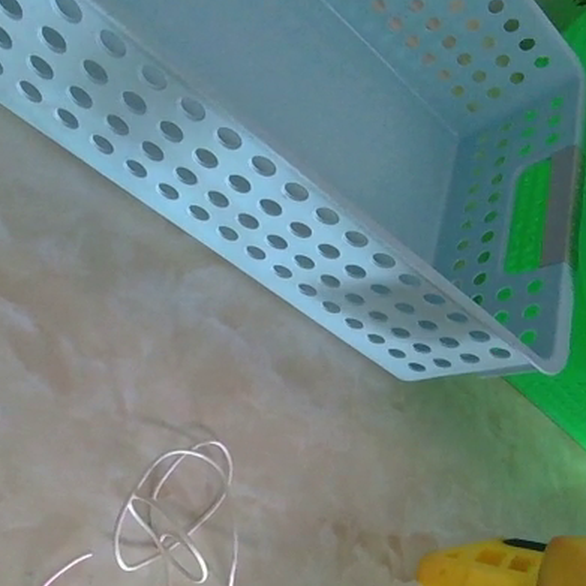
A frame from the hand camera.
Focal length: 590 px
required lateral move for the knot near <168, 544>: left
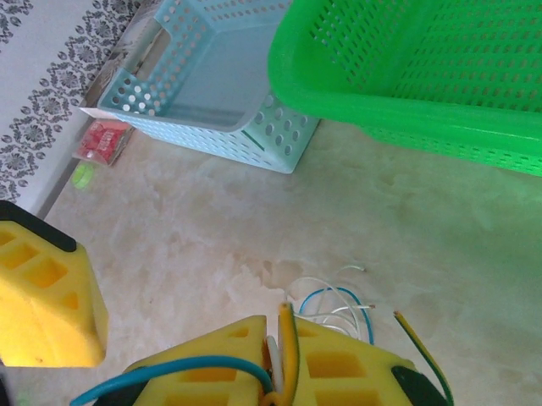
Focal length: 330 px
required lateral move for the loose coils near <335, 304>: right
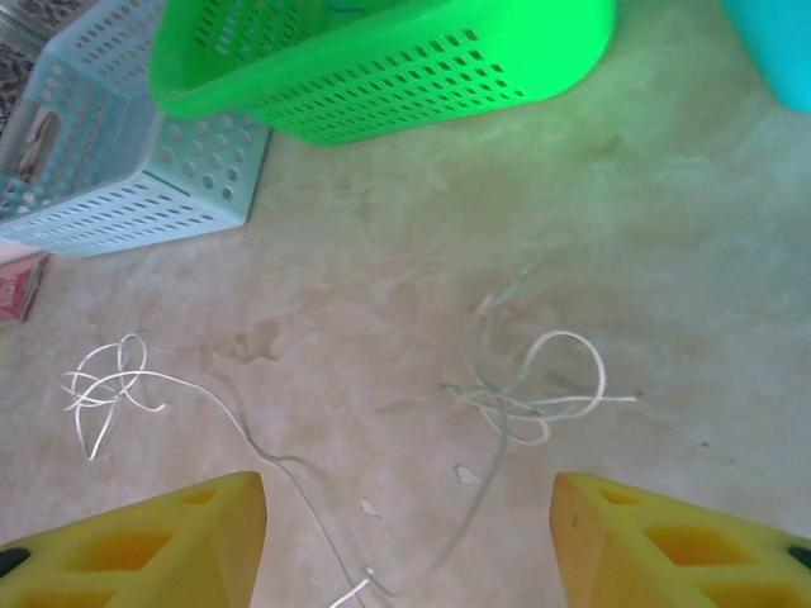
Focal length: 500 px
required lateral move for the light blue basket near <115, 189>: left
